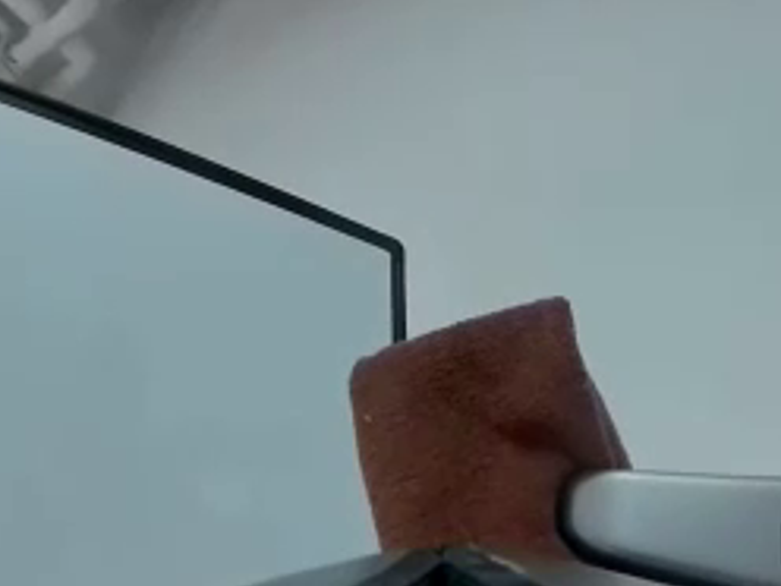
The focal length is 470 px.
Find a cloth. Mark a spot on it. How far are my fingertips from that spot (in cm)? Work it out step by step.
Where the fingertips would meet: pixel (462, 534), depth ≈ 11.0 cm
Cloth: pixel (477, 430), depth ≈ 13.0 cm
Ahead = object depth − fingertip depth = 13.0 − 11.0 = 2.0 cm
Right of the fingertips ≈ 0.5 cm
Down from the fingertips ≈ -2.1 cm
Total distance = √(ahead² + right² + down²) = √(2.0² + 0.5² + (-2.1)²) = 2.9 cm
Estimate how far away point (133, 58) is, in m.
1.787
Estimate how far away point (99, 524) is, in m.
0.265
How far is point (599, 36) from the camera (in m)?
0.863
